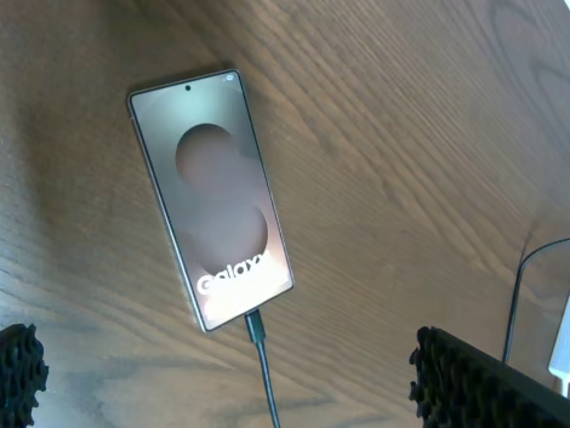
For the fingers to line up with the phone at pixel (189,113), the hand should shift 28 mm left.
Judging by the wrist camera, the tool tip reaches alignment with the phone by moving up.
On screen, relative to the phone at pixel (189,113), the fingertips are lower.
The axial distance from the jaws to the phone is 177 mm.
